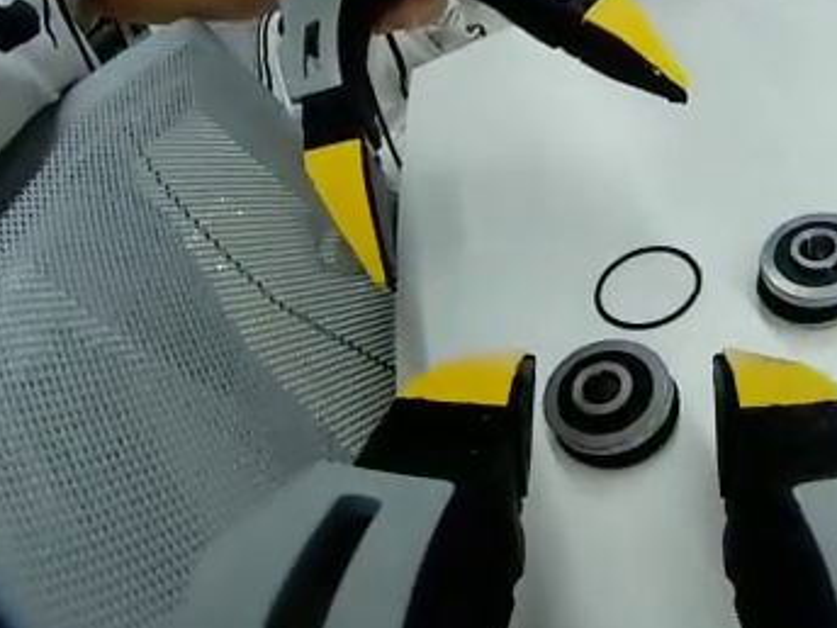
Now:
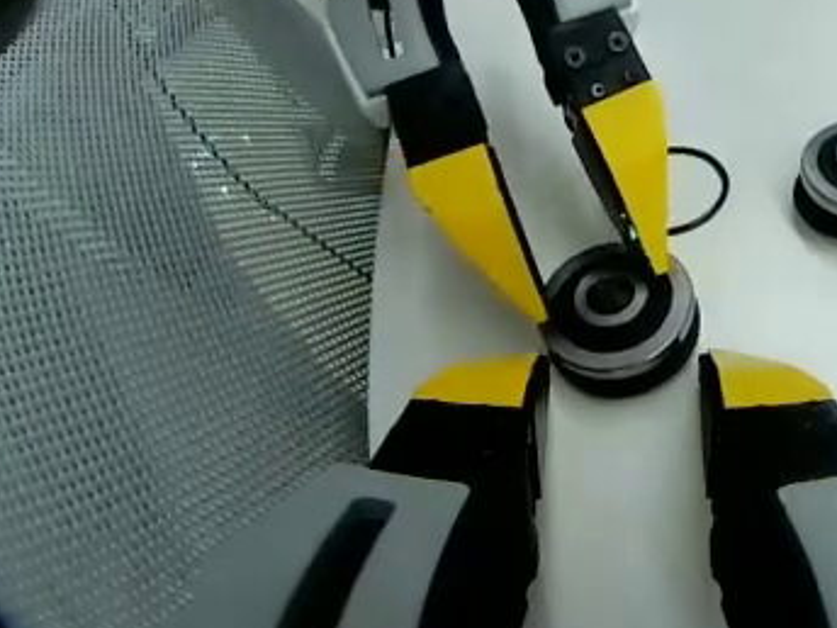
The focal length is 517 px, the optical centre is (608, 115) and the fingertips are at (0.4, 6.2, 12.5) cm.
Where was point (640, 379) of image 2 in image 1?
[633, 453]
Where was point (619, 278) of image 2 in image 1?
[608, 372]
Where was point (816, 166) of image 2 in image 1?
[773, 263]
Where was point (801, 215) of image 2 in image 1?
[765, 305]
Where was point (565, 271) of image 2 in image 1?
[563, 369]
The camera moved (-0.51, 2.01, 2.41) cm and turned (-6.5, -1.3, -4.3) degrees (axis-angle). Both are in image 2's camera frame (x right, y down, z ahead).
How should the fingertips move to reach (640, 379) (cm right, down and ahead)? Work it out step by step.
In image 1: (633, 453)
Lens distortion: too large to triangulate
Depth by eye ≈ 11.7 cm
Right of the camera ≈ 0.8 cm
Down from the camera ≈ 6.6 cm
Offset = (right, down, depth) − fingertips = (0.8, 6.6, 11.7) − (0.4, 6.2, 12.5) = (0.4, 0.4, -0.8) cm
Is that point where the fingertips would close? yes
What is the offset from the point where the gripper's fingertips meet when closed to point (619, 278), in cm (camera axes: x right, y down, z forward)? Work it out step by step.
In image 1: (608, 372)
Lens distortion: too large to triangulate
Depth by eye ≈ 13.3 cm
Right of the camera = (x − centre x) × depth ÷ focal length = (619 − 608) × 13.3 ÷ 517 = 0.3 cm
Down from the camera = (y − centre y) × depth ÷ focal length = (278 − 115) × 13.3 ÷ 517 = 4.2 cm
Offset = (right, down, depth) − fingertips = (0.3, 4.2, 13.3) − (0.4, 6.2, 12.5) = (-0.1, -2.0, 0.8) cm
Is that point where the fingertips would close? no
